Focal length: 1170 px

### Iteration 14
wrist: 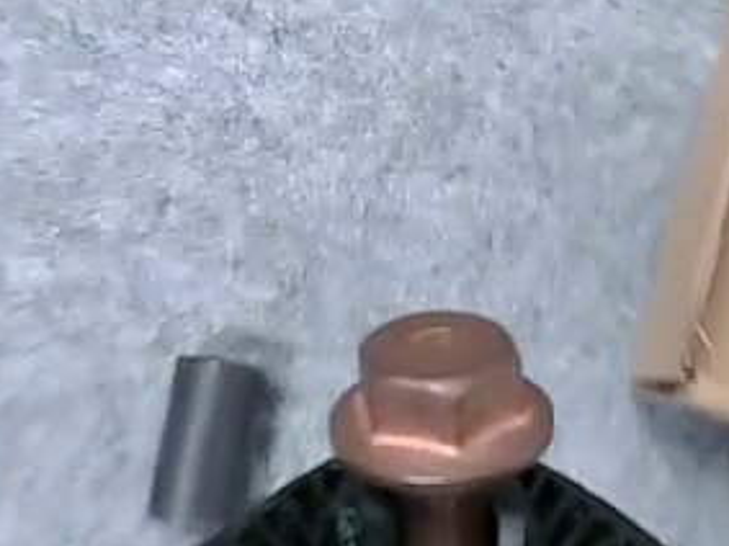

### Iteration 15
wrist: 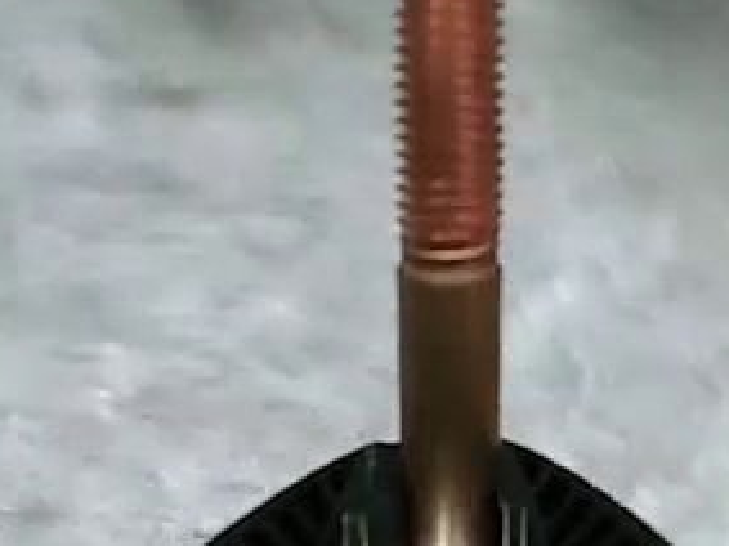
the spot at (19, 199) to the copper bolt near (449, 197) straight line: 10 centimetres
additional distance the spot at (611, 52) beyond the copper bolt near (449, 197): 7 centimetres
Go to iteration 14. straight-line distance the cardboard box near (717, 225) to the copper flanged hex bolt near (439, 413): 12 centimetres
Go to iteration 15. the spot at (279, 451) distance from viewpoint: 21 centimetres
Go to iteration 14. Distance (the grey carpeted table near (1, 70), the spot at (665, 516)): 17 centimetres
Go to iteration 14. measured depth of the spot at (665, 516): 25 centimetres
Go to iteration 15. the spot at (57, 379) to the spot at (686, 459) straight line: 11 centimetres
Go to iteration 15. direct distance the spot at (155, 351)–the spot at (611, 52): 9 centimetres
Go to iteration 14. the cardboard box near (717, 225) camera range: 22 centimetres
